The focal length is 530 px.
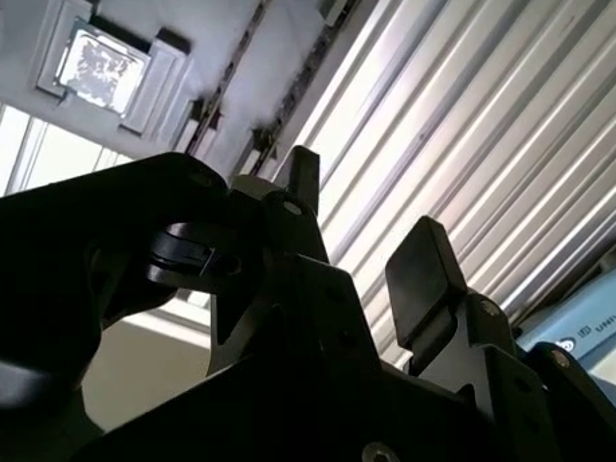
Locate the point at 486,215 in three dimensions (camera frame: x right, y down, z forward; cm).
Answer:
(12.0, -1.0, 35.0)

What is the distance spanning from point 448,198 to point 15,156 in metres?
0.26

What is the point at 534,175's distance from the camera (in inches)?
13.20

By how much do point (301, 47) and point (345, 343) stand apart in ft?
0.75

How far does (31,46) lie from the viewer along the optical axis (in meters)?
0.27

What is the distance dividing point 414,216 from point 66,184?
0.911 ft

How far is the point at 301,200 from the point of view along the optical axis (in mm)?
124

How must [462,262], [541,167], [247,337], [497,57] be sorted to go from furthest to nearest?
[462,262], [541,167], [497,57], [247,337]

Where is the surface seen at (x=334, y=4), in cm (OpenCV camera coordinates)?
(1.3, -10.6, 24.7)

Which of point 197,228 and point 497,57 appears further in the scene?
point 497,57

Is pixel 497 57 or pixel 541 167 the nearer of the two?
pixel 497 57

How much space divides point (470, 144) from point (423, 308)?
21.7 cm

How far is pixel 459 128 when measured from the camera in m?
0.31

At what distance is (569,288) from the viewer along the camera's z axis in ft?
1.29

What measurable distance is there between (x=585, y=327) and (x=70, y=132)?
0.35m

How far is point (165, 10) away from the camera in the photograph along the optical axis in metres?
0.26

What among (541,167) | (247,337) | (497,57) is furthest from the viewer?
(541,167)

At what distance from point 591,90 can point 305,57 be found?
0.17 m

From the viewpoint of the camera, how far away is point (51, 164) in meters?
0.31

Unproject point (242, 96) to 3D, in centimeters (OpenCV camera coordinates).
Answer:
(-3.5, -7.3, 29.0)

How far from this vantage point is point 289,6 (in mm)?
266

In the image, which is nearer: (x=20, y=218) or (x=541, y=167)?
(x=20, y=218)

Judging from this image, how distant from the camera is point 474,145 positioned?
321mm
